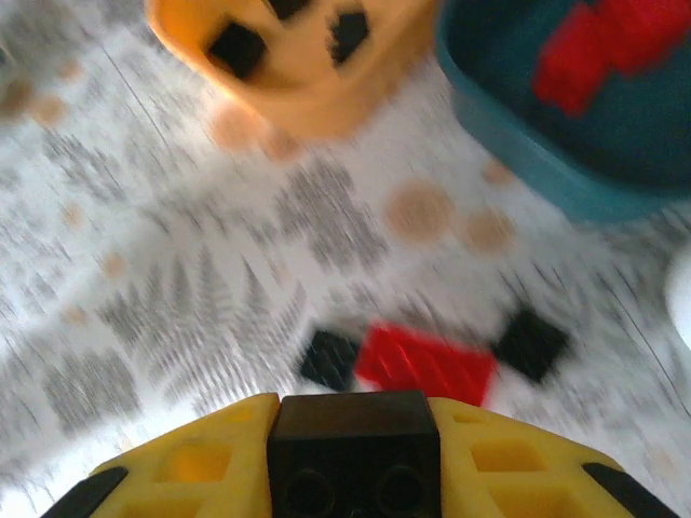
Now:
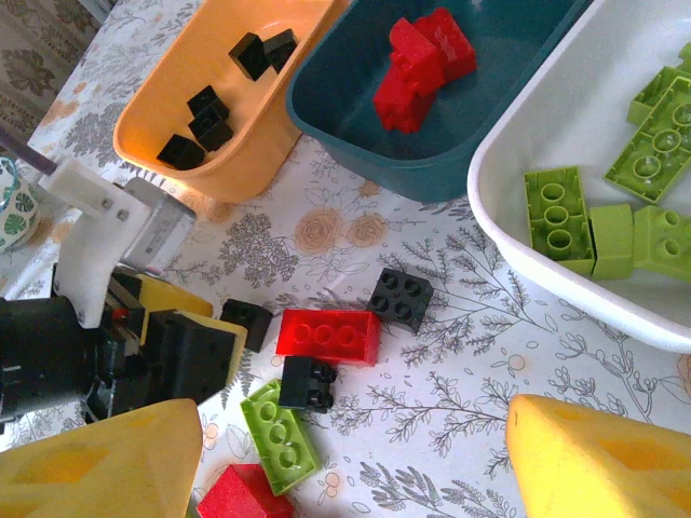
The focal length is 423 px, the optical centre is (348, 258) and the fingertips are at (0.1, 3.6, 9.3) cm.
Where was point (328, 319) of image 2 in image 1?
[432, 353]
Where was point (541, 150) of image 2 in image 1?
out of view
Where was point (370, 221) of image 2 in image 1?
[491, 218]
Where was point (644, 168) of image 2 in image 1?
out of view
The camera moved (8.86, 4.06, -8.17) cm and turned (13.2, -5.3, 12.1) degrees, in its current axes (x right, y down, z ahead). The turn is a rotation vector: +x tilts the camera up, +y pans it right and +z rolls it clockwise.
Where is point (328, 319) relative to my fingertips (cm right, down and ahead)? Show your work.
In image 1: (432, 353)
Lens distortion: small
With the camera's turn undone = (432, 353) rotated by (-13.2, 5.3, -12.1) degrees = (513, 439)
Shift in x = 513 - 328 = 185 px
Pixels from centre = 513 - 348 = 165 px
Depth = (focal length * move right - pixels from centre * move ahead) / shift = (423 * 8.86 - 165 * (-8.17)) / 185 = (3747.78 - (-1348.05)) / 185 = 5095.83 / 185 = 27.5 cm
Right of the camera = (x - centre x) * depth / focal length = (328 - 348) * 27.5 / 423 = -1.3 cm
Down from the camera = (y - centre y) * depth / focal length = (319 - 258) * 27.5 / 423 = 4.0 cm
From the fingertips = (right, down, depth) - fingertips = (-1.3, 4.0, 27.5) - (0.1, 3.6, 9.3) = (-1.4, 0.4, 18.2) cm
Would closing now pinch that exact spot? no
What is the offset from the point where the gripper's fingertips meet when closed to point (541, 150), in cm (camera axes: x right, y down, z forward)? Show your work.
In image 1: out of view, so can't triangulate
Depth by eye ≈ 27.9 cm
Right of the camera = (x - centre x) * depth / focal length = (541 - 348) * 27.9 / 423 = 12.7 cm
Down from the camera = (y - centre y) * depth / focal length = (150 - 258) * 27.9 / 423 = -7.1 cm
From the fingertips = (right, down, depth) - fingertips = (12.7, -7.1, 27.9) - (0.1, 3.6, 9.3) = (12.6, -10.7, 18.6) cm
Would closing now pinch that exact spot? no
